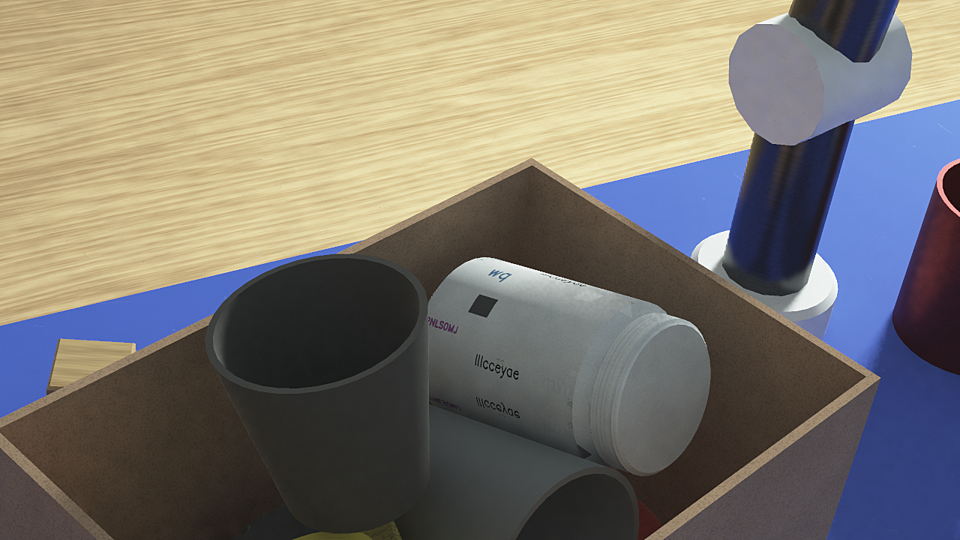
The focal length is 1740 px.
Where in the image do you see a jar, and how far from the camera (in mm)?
(567, 364), 710 mm

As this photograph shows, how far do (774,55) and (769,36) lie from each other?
10 mm

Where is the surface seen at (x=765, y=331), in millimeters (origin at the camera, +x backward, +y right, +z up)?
(-753, 124, -26)

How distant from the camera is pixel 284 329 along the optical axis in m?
0.693

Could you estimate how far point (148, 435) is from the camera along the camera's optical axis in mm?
707

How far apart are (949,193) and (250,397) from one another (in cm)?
53.4

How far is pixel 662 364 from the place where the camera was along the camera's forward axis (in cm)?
71.4

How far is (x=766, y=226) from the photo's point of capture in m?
0.960

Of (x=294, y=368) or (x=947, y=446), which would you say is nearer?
(x=294, y=368)

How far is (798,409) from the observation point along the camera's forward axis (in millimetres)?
756

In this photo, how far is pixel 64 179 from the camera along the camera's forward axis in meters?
2.474

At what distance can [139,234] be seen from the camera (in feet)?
7.852

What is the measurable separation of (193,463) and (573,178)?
1.918 metres

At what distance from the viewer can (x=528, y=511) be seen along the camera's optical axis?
2.219ft

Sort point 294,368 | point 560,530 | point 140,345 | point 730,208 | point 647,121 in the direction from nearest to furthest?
1. point 294,368
2. point 560,530
3. point 140,345
4. point 730,208
5. point 647,121

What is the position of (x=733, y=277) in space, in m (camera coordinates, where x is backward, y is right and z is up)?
(-0.991, 0.145, -0.004)

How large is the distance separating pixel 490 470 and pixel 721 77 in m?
2.288
